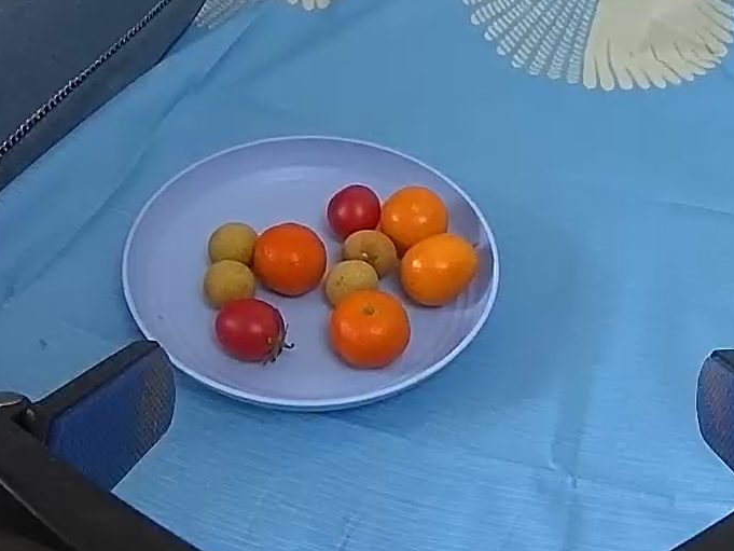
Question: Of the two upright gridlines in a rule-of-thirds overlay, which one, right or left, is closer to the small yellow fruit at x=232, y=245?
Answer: left

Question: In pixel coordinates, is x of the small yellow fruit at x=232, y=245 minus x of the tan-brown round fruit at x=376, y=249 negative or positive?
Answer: negative

